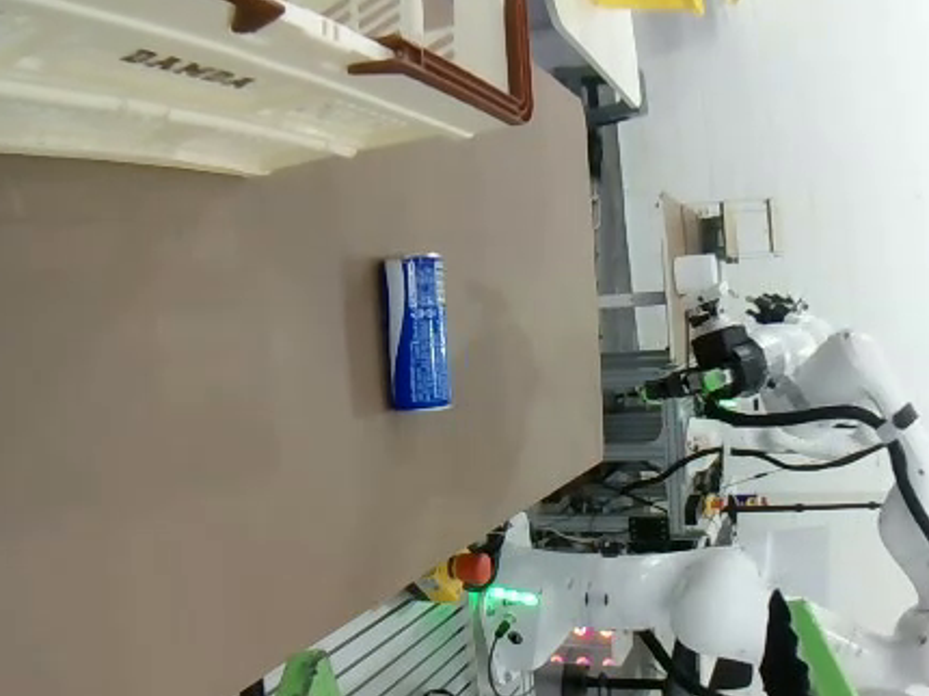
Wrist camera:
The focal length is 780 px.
how long is the blue can
A: 21.2 centimeters
B: 13.0 centimeters
C: 7.9 centimeters
Answer: B
What's the grasp width for the blue can?
A: 5.0 centimeters
B: 2.5 centimeters
C: 1.2 centimeters
D: 10.3 centimeters
Answer: A
Please tell me the depth of the blue can as seen from the camera.
A: 64.1 centimeters
B: 36.7 centimeters
C: 21.0 centimeters
Answer: A
